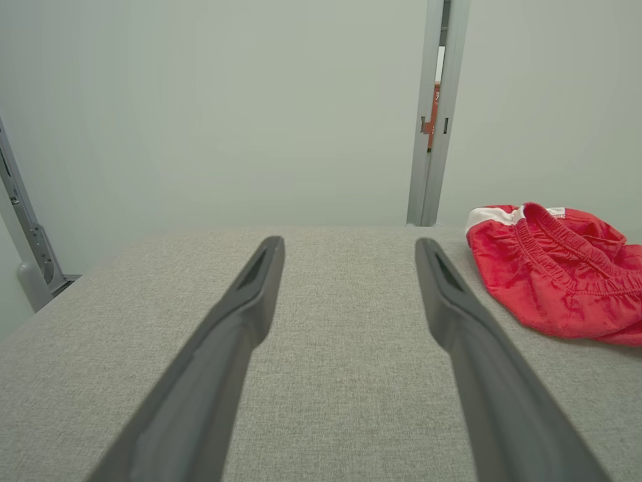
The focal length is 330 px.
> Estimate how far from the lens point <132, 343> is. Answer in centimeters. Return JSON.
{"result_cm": 30.3}
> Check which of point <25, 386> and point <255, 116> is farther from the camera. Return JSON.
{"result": "point <255, 116>"}
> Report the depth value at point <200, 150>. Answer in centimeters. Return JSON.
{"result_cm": 77.2}
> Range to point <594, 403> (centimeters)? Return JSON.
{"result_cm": 22.8}
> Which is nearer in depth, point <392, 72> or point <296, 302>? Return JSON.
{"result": "point <296, 302>"}
